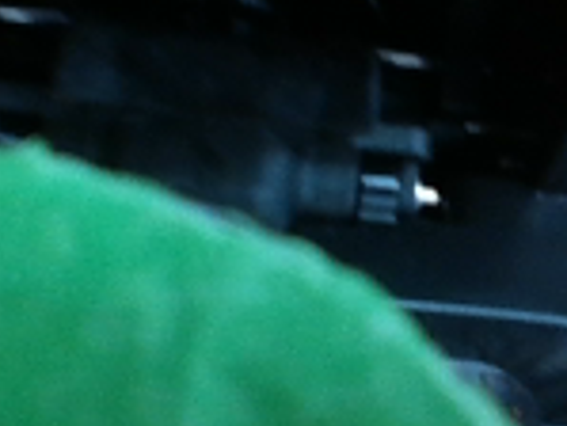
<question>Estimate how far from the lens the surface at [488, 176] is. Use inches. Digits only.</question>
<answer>5.8</answer>
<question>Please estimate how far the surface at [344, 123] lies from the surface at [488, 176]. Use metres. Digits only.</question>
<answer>0.040</answer>
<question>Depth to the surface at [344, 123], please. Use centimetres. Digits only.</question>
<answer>11.2</answer>
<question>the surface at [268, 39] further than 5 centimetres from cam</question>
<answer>yes</answer>
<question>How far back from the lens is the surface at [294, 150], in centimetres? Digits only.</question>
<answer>13.6</answer>
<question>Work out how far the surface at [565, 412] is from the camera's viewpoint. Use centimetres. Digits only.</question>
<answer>13.8</answer>
